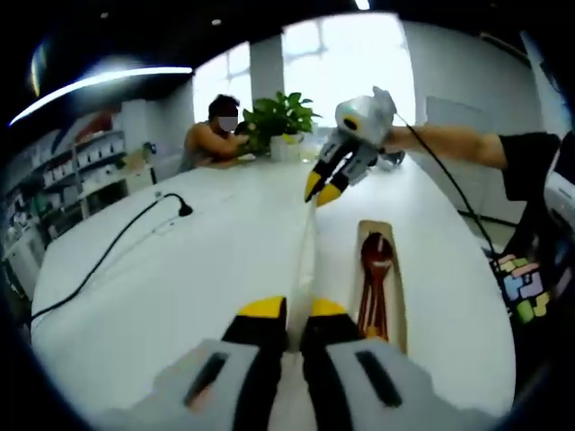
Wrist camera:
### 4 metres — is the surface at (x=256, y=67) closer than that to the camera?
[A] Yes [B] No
A

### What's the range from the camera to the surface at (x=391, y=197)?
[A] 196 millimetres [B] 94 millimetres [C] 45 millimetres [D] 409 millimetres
D

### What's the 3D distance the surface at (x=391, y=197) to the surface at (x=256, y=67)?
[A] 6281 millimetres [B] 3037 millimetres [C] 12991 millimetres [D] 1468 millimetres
B

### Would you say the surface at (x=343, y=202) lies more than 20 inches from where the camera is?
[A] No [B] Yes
A

